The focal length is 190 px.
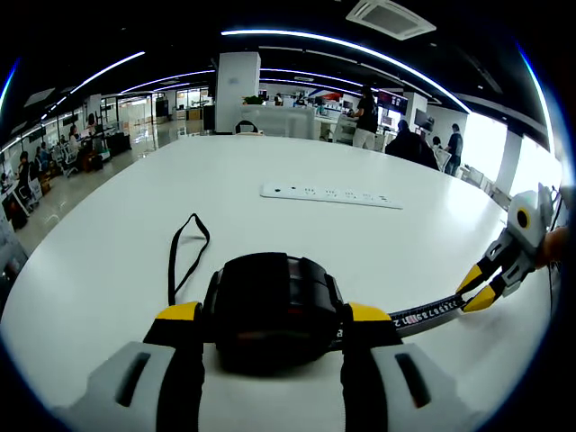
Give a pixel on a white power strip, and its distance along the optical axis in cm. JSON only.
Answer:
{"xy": [332, 195], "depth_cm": 35.3}

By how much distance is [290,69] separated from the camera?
184.51 inches

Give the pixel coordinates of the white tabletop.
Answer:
(109, 225)

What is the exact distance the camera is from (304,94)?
5148 millimetres

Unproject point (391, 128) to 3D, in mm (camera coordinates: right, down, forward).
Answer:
(2124, -1708, 2913)

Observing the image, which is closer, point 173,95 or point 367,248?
point 367,248

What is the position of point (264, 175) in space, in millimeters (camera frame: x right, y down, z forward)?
(-38, -92, 406)

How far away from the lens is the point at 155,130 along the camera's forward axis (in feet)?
14.349

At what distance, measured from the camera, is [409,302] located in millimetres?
159

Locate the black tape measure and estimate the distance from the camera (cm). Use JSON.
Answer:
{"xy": [269, 292], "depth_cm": 7.6}

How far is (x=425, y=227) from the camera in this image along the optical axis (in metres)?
0.294

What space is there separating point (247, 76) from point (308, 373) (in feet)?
18.428

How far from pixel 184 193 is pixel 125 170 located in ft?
1.052

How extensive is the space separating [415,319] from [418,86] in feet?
21.480

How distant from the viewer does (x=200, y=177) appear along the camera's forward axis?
14.74 inches

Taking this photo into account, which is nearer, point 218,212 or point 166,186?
point 218,212

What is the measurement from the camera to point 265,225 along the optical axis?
257mm

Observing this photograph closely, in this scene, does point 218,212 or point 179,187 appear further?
point 179,187

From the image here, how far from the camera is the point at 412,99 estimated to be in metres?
4.012

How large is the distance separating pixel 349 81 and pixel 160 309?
6.886 meters
